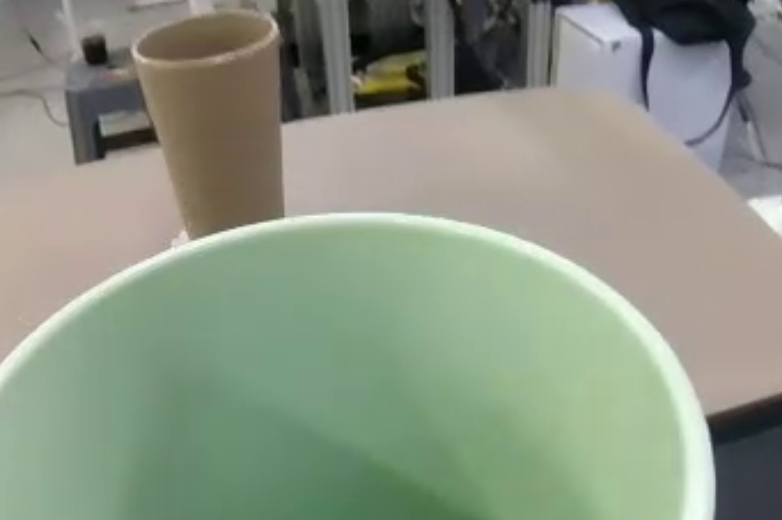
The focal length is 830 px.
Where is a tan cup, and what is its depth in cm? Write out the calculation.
Pixel: (214, 117)
Opposite edges: (156, 134), (279, 104)
Size in pixels = sqrt((279 - 156)^2 + (134 - 104)^2) = 127 px
True size ≈ 7.5 cm
Distance from the camera = focal length * true size / size in pixels = 830 * 7.5 / 127 = 49.0 cm
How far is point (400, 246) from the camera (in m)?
0.118
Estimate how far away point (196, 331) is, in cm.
12.5
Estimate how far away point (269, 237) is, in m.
0.121
